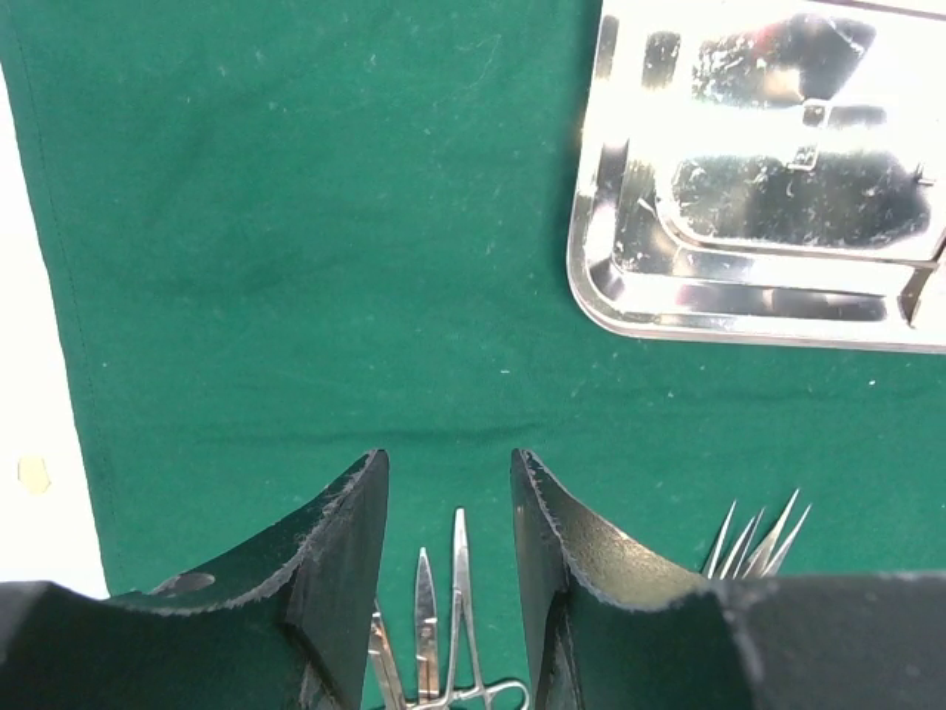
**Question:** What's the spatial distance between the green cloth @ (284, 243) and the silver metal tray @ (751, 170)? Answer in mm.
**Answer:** Roughly 183 mm.

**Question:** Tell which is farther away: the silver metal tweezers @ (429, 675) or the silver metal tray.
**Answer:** The silver metal tweezers is more distant.

